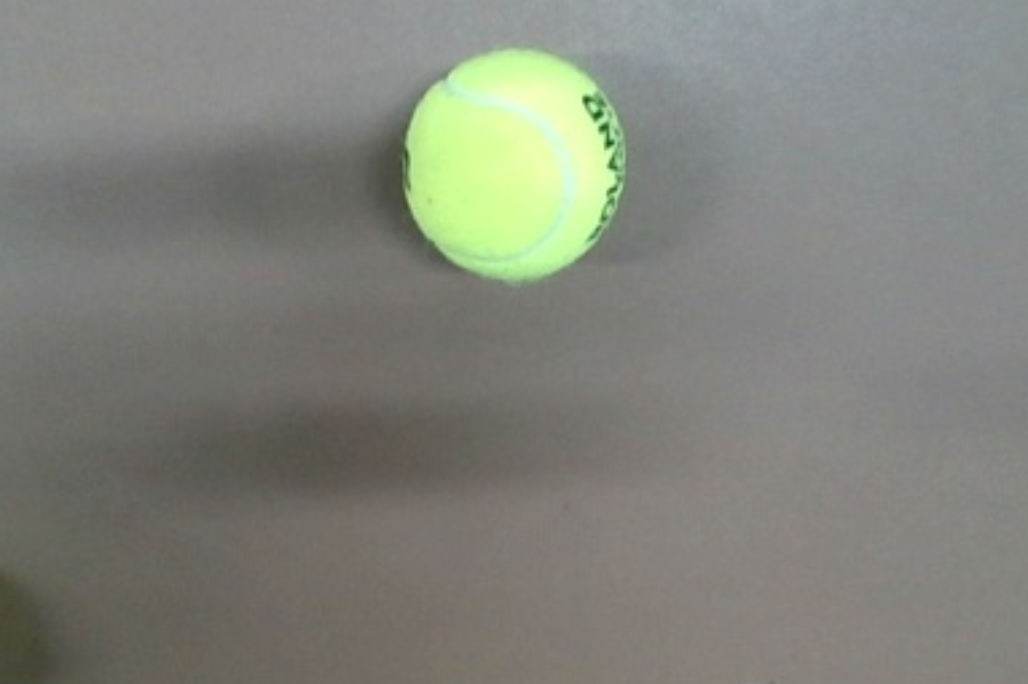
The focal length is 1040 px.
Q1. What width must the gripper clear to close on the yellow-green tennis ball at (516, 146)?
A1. I'd say 6.3 cm.

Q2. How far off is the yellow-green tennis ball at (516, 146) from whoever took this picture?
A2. About 28.6 cm from the camera.

